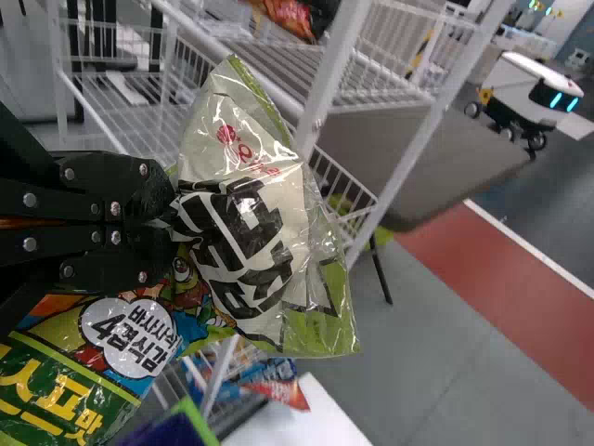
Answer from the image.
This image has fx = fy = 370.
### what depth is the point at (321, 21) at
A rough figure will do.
approx. 53 centimeters

